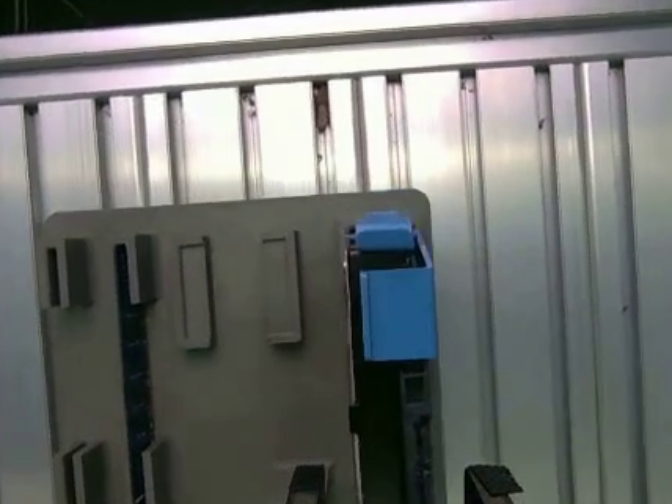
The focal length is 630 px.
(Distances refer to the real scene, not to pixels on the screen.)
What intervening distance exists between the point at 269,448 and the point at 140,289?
108 millimetres

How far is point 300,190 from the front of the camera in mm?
340

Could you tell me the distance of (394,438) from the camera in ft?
0.60

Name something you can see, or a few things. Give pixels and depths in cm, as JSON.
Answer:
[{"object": "disk", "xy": [396, 338], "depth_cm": 17.8}]

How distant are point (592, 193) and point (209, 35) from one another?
225mm

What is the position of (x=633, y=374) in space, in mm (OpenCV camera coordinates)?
(164, 67, 335)

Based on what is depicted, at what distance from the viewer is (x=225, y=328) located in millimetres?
335

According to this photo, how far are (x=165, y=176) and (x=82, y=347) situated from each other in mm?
103

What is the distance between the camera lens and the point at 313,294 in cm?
33.1

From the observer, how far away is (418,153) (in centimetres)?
33.6

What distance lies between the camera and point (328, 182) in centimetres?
34.1

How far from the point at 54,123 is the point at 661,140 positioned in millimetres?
332

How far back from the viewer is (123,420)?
0.31 metres

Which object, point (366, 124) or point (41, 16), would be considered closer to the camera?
point (366, 124)

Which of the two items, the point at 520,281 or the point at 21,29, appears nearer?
the point at 520,281

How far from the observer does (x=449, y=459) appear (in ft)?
1.11

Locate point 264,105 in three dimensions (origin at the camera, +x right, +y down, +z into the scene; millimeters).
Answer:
(-38, -79, 339)
